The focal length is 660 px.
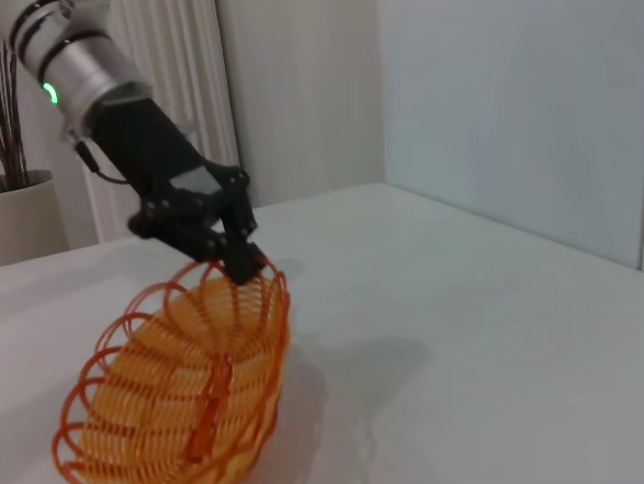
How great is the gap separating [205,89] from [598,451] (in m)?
1.703

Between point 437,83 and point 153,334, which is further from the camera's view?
point 437,83

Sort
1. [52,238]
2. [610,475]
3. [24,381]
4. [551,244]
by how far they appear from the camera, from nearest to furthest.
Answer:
[610,475], [24,381], [551,244], [52,238]

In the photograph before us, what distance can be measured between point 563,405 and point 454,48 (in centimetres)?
44.9

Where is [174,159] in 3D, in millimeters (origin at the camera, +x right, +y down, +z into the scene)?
(-79, -44, 362)

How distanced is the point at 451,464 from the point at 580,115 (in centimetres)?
36.0

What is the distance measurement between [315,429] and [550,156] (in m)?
0.373

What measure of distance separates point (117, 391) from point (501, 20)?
1.631 feet

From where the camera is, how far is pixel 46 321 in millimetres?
594

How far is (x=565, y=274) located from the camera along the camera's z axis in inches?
22.86

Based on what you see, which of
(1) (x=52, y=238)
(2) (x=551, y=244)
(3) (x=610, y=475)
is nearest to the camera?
(3) (x=610, y=475)

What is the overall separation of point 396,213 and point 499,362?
360mm

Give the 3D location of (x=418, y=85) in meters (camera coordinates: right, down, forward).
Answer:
(0.117, -0.189, 0.804)

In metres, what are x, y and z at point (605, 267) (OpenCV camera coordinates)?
(0.250, 0.022, 0.586)

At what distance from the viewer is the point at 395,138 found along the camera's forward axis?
2.892ft

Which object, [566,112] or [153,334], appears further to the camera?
[566,112]

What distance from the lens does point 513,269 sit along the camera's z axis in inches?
23.69

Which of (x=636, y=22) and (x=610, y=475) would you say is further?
(x=636, y=22)

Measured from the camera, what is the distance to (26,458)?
40.4 cm

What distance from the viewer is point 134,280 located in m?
0.666

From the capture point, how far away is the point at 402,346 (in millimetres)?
484

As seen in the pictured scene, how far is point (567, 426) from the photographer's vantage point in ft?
1.247

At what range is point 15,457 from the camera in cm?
40.7
